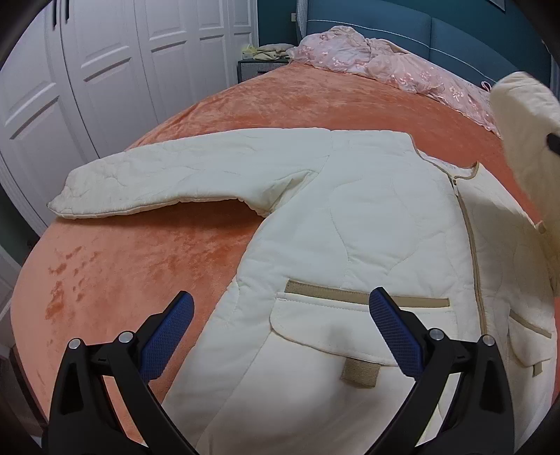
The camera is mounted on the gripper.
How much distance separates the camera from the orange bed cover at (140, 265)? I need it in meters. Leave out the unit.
0.191

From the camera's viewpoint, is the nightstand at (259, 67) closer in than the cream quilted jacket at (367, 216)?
no

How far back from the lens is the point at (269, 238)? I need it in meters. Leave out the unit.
0.191

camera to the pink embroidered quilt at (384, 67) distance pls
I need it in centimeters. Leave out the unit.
79.1

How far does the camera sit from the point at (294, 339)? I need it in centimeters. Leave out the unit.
13.8

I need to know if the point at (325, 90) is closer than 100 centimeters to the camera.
yes

